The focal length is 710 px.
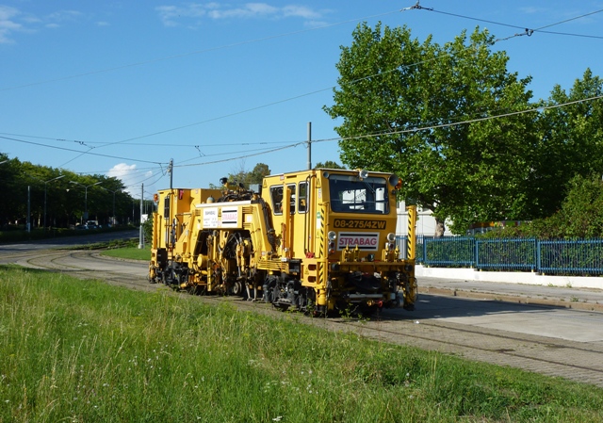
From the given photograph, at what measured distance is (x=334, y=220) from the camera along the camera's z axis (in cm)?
1532

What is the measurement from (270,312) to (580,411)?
9559mm

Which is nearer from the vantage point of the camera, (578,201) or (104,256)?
(578,201)

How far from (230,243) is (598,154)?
1349 inches

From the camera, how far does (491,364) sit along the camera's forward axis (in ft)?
33.1

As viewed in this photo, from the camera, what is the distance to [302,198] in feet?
52.1

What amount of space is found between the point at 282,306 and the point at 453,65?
26.6 meters

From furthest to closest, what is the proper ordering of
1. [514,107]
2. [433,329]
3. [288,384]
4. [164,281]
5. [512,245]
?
[514,107]
[512,245]
[164,281]
[433,329]
[288,384]

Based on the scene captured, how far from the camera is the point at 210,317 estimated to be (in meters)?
11.6

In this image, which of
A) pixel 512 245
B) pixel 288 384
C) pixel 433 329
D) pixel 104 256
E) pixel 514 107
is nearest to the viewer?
pixel 288 384

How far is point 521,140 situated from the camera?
37.6m

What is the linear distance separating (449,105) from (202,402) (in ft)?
112

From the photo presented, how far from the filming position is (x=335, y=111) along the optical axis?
40562 mm

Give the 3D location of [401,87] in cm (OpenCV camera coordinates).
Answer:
(555, -688, 3903)

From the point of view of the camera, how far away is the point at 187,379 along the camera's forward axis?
7098 mm

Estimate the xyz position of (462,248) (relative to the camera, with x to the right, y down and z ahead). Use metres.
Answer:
(7.13, 1.63, 31.30)

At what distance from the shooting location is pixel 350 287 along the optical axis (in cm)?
1545

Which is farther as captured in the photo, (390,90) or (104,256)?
(104,256)

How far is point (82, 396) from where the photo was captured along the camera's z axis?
6.16 metres

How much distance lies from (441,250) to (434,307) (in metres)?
13.8

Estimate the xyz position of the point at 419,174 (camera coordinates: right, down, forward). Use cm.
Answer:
(632, -196, 3772)

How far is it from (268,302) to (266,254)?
1.35m
